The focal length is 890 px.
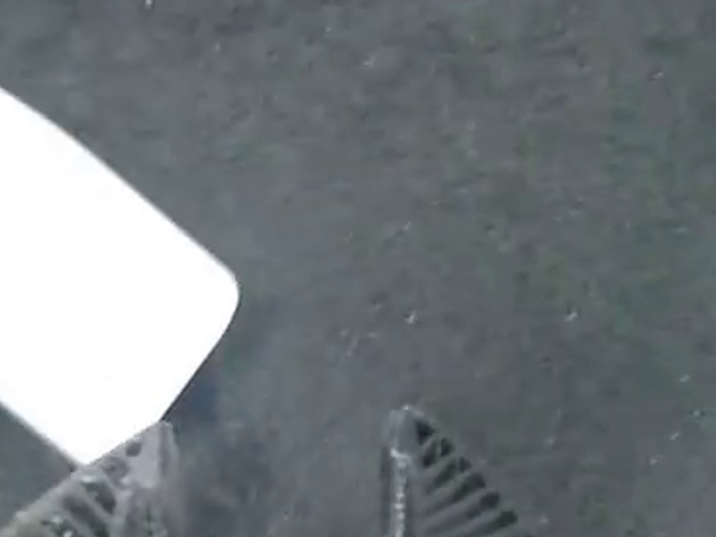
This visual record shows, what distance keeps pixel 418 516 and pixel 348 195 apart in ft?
0.20

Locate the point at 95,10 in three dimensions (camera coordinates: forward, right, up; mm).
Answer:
(139, -41, 40)

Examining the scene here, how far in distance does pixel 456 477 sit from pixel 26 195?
0.232 ft

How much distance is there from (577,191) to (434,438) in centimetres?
6.6

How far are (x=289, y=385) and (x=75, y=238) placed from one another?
1.72 inches

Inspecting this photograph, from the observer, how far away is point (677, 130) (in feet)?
0.58

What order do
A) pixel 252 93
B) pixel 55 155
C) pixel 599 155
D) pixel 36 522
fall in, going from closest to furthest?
pixel 36 522, pixel 55 155, pixel 252 93, pixel 599 155

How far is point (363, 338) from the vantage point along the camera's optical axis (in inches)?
6.00

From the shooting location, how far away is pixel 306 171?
150 mm

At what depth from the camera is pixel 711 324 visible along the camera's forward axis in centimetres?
17.9

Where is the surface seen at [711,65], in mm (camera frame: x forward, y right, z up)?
(181, 66, 38)

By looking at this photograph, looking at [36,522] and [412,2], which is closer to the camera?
[36,522]

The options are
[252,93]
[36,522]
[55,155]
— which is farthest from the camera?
[252,93]

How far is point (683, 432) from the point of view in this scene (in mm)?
175

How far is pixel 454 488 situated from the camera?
0.371 feet

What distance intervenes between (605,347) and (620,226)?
0.02 meters

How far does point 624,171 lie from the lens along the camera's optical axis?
6.82 inches

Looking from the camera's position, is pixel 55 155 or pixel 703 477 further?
pixel 703 477

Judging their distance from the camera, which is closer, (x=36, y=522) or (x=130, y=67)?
(x=36, y=522)

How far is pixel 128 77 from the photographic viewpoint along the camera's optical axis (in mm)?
140

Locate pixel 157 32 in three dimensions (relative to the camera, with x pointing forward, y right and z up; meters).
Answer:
(0.142, -0.032, 0.038)

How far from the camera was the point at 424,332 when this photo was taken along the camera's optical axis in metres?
0.16

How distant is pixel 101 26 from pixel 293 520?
8.5cm
